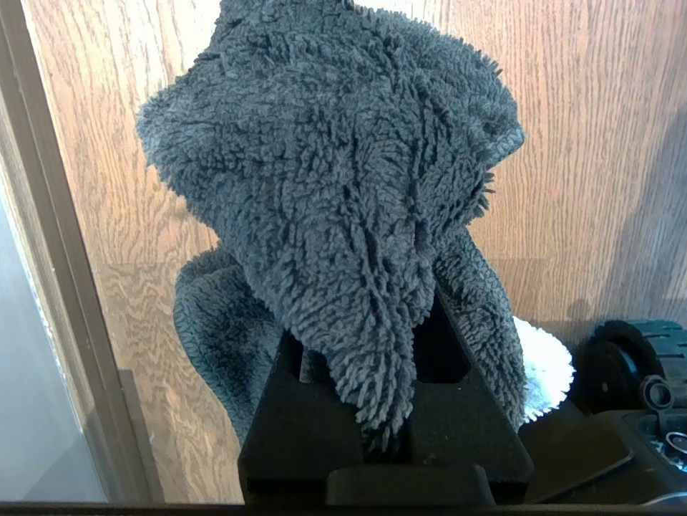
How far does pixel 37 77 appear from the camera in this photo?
40.8 cm

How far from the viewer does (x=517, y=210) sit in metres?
0.501

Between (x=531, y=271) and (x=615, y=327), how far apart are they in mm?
108

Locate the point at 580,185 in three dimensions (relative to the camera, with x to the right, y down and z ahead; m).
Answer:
(0.241, -0.074, 0.493)

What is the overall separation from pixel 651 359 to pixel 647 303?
11.6 centimetres

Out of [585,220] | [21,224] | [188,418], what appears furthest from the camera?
[188,418]

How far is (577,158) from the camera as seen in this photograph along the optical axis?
0.480 m

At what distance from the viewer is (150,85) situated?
42.5 cm

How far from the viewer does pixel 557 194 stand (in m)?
0.495

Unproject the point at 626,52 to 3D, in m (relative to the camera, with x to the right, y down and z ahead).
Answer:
(0.255, -0.186, 0.440)

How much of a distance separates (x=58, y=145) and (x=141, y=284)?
0.165 metres

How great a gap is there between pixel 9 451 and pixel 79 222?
0.224 meters

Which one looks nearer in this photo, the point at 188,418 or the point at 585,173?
the point at 585,173

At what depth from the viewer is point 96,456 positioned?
1.728 ft

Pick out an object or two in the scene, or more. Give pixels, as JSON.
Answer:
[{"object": "charcoal fuzzy cloth", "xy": [340, 180]}]

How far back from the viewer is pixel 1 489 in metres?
0.380

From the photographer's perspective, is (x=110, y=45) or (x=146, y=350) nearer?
(x=110, y=45)

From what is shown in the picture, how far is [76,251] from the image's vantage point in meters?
0.472
